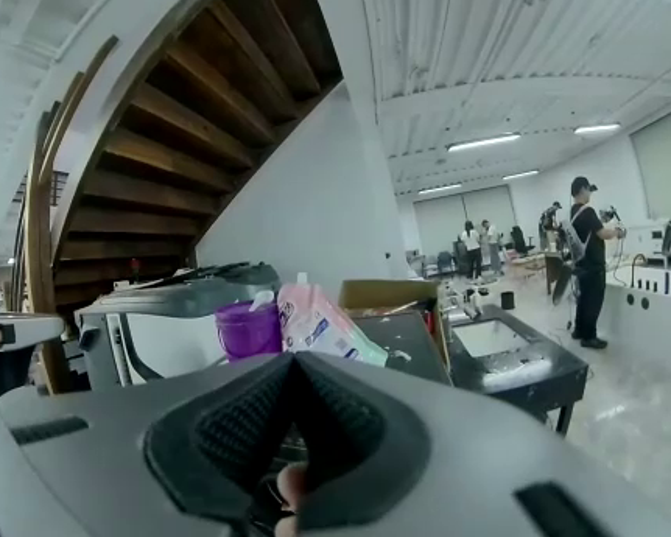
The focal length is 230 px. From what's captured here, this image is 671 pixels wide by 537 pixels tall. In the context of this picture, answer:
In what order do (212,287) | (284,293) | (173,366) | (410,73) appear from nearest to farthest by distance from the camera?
1. (284,293)
2. (173,366)
3. (212,287)
4. (410,73)

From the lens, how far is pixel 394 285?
4.321ft

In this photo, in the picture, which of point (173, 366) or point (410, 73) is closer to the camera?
point (173, 366)

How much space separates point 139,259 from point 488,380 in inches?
92.27

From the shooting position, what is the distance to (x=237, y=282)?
1.331 meters

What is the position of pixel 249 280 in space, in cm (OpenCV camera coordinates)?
(-52.7, 8.5, 139.1)

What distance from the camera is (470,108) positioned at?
237.0 centimetres

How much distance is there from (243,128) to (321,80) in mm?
793

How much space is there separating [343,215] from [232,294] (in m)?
1.119

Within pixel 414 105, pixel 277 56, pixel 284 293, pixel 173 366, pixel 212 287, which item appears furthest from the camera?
pixel 414 105

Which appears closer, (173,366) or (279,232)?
(173,366)

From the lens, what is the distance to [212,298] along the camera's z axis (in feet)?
2.711

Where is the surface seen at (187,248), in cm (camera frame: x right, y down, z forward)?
(-142.8, -17.2, 198.6)

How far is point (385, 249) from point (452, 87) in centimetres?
194.2

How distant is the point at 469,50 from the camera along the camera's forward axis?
140.8 centimetres

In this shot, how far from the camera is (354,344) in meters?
0.475

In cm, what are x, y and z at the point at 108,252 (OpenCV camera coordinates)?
(-160.0, -6.6, 120.3)

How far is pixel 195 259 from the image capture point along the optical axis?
2.012m

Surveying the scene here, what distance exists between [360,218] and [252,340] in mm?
1481

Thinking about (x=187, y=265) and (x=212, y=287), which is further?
(x=187, y=265)

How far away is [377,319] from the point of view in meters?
0.849

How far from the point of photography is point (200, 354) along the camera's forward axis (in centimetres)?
70.5

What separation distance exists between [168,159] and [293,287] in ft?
4.183
